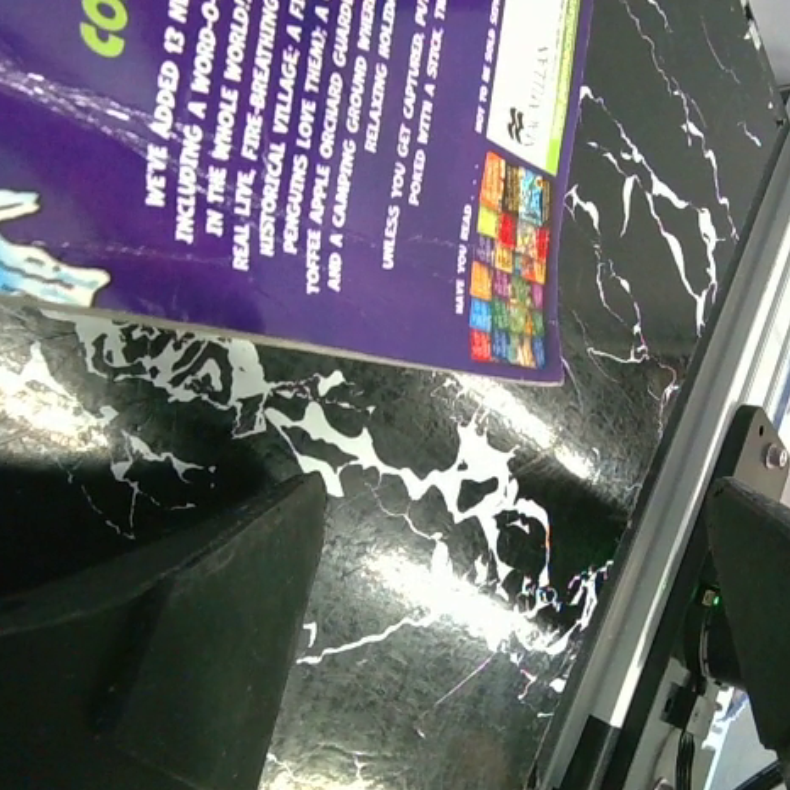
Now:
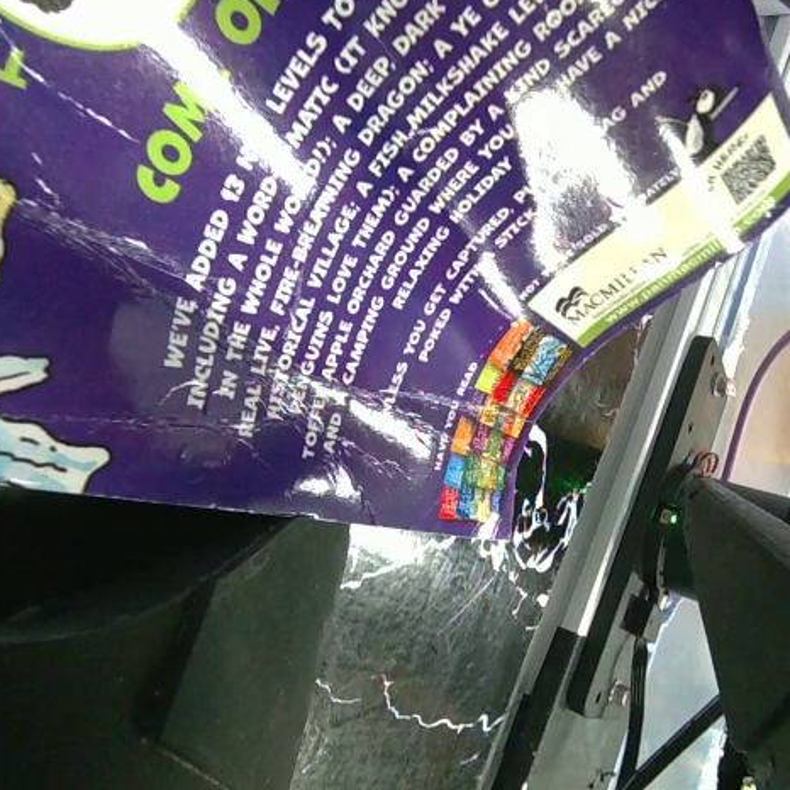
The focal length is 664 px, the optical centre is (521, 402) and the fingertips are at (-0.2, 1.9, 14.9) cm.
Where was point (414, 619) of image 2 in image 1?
[390, 699]
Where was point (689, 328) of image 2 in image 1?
[732, 396]
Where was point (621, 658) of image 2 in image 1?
[665, 754]
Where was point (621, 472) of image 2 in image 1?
[656, 549]
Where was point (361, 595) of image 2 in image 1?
[323, 671]
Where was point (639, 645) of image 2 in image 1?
[685, 740]
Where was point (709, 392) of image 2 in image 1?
[760, 464]
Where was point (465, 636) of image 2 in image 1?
[457, 720]
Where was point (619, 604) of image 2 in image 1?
[657, 694]
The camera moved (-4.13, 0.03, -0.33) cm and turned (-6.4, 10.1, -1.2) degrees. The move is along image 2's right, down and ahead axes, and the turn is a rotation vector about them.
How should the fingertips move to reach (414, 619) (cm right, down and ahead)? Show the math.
Match in image 1: (390, 699)
Lens distortion: small
Corrected for the turn = (390, 699) rotated by (6.4, -10.1, 1.2) degrees = (266, 622)
Shift in x = 266 - 414 = -148 px
Pixels from centre = 266 - 521 = -255 px
Depth = (focal length × move right - pixels from centre × move ahead) / shift = (664 × (-4.13) - (-255) × (-0.33)) / (-148) = (-2742.32 - 84.15) / (-148) = -2826.47 / (-148) = 19.1 cm
Right of the camera = (x - centre x) × depth / focal length = (414 - 521) × 19.1 / 664 = -3.1 cm
Down from the camera = (y - centre y) × depth / focal length = (619 - 402) × 19.1 / 664 = 6.2 cm
From the fingertips = (right, down, depth) - fingertips = (-3.1, 6.2, 19.1) - (-0.2, 1.9, 14.9) = (-2.9, 4.3, 4.2) cm
Would the fingertips close on that exact spot? no
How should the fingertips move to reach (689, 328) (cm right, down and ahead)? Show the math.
Match in image 1: (732, 396)
Lens distortion: small
Corrected for the turn = (732, 396) rotated by (6.4, -10.1, 1.2) degrees = (610, 326)
Shift in x = 610 - 689 = -79 px
Pixels from centre = 610 - 521 = 89 px
Depth = (focal length × move right - pixels from centre × move ahead) / shift = (664 × (-4.13) - 89 × (-0.33)) / (-79) = (-2742.32 - (-29.37)) / (-79) = -2712.95 / (-79) = 34.3 cm
Right of the camera = (x - centre x) × depth / focal length = (689 - 521) × 34.3 / 664 = 8.7 cm
Down from the camera = (y - centre y) × depth / focal length = (328 - 402) × 34.3 / 664 = -3.8 cm
From the fingertips = (right, down, depth) - fingertips = (8.7, -3.8, 34.3) - (-0.2, 1.9, 14.9) = (8.9, -5.7, 19.4) cm
Would the fingertips close on that exact spot? no
